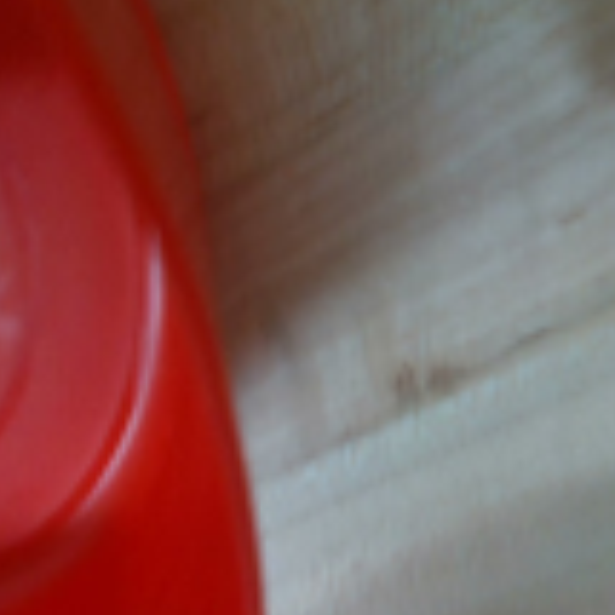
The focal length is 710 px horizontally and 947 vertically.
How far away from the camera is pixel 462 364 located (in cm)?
9.7

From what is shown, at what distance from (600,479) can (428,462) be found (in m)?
0.026

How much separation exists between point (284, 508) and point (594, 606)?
5.2cm

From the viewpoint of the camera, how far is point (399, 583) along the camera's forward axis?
0.368 ft

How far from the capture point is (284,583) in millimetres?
112

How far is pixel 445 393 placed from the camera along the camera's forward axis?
0.099 meters

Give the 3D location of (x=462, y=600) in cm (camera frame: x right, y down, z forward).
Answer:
(2.5, 3.5, 11.4)

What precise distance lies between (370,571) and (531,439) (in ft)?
0.097

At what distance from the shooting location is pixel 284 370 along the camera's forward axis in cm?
9.8

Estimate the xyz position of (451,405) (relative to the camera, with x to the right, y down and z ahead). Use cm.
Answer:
(2.0, 1.0, 10.0)

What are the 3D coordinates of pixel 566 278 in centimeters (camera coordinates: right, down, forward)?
(3.4, -0.3, 9.2)

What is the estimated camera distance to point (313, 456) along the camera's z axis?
0.103m

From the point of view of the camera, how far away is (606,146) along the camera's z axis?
0.282 feet

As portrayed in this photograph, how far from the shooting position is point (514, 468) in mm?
104

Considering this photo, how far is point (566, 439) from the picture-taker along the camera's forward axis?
0.102 meters

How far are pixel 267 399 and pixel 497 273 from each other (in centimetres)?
3.4

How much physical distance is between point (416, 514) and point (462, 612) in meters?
0.017
